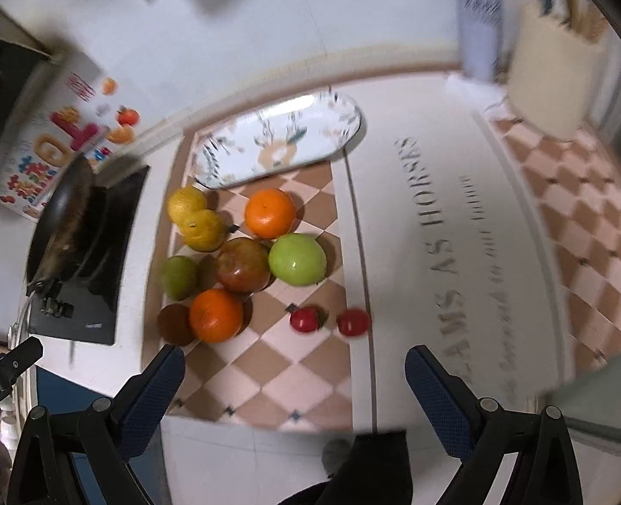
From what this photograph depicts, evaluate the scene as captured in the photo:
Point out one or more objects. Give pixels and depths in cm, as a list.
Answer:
- plate (279, 145): 38.1 cm
- fruits (244, 262): 27.0 cm

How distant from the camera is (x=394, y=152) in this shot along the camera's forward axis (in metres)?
0.326

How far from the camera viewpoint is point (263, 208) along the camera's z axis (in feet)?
0.942

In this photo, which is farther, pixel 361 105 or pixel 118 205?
pixel 118 205

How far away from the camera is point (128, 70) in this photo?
13.21 inches

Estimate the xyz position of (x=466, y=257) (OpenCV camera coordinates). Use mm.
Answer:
(165, 3, 250)

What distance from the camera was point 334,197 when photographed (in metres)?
0.324

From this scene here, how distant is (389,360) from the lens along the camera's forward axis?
235mm

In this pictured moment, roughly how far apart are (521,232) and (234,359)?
36.3cm

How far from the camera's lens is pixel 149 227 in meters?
0.419

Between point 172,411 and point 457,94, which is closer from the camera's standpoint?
point 172,411

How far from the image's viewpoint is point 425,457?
18.5 centimetres

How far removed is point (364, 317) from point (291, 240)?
10.3cm

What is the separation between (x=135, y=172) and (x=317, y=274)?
0.531m

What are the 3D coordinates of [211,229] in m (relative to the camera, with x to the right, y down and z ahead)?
(-0.121, -0.030, 0.315)

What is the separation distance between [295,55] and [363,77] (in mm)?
128

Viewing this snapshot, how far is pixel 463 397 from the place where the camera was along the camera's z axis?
0.067m

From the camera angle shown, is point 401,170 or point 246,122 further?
point 246,122
